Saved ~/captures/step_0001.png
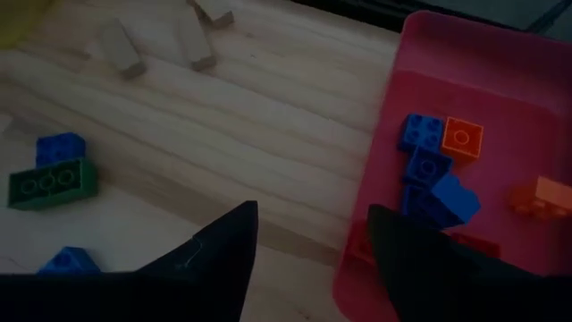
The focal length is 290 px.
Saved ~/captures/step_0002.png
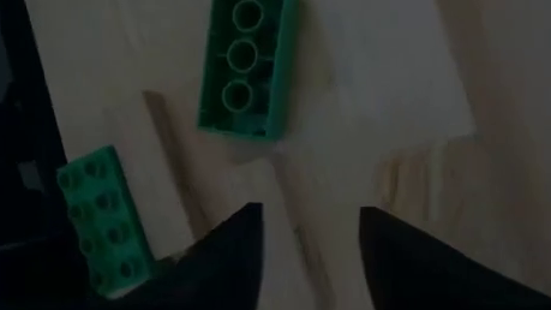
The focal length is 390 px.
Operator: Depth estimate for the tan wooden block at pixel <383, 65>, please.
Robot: 16.1 cm.
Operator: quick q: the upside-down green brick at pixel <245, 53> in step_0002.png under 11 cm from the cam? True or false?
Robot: False.
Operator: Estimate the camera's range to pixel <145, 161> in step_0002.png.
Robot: 17.9 cm.
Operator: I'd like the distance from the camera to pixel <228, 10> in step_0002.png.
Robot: 15.7 cm.
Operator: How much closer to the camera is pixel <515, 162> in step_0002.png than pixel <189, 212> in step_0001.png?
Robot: 11.7 cm.
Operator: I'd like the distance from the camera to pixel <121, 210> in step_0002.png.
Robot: 17.8 cm.
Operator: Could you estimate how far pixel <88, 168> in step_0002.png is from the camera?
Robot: 18.2 cm.
